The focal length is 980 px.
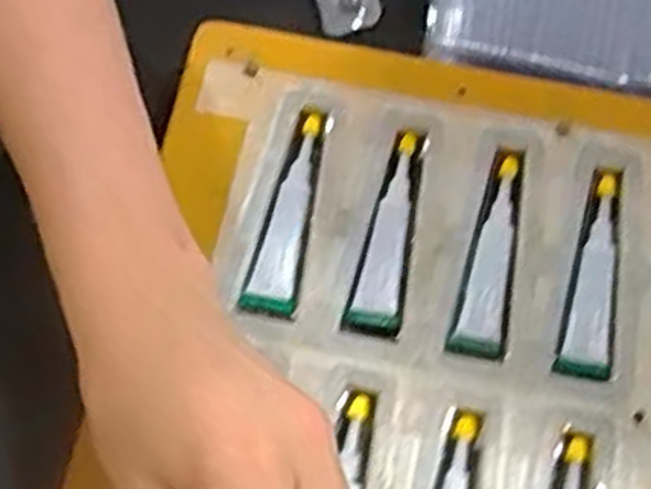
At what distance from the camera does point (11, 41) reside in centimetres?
33.7

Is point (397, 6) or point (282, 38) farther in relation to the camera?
point (397, 6)

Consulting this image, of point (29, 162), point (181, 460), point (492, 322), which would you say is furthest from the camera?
point (492, 322)

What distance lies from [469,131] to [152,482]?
0.20 metres

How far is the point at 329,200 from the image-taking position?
40.2 cm

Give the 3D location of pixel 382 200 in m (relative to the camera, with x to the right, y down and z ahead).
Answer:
(0.023, -0.018, 0.401)

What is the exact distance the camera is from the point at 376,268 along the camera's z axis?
0.39 meters

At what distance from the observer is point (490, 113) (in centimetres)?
41.3

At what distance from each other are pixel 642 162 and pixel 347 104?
125 millimetres

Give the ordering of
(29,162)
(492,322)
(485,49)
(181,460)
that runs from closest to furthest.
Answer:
1. (181,460)
2. (29,162)
3. (492,322)
4. (485,49)

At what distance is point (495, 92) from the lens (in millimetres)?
416

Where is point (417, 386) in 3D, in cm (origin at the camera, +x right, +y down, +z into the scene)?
(3.5, 5.4, 37.1)

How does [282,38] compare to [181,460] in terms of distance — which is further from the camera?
[282,38]

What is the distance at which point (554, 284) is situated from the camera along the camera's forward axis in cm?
38.9

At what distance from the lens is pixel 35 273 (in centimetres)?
42.3

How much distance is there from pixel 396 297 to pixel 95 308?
0.13m

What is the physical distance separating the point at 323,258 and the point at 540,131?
10.6cm

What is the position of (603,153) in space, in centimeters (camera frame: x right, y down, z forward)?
(11.6, -3.8, 40.7)

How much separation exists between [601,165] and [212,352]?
0.20 m

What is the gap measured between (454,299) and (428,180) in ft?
0.17

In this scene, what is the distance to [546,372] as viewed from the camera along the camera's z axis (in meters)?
0.38

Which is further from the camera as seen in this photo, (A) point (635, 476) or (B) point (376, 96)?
(B) point (376, 96)

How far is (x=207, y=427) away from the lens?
10.98 inches
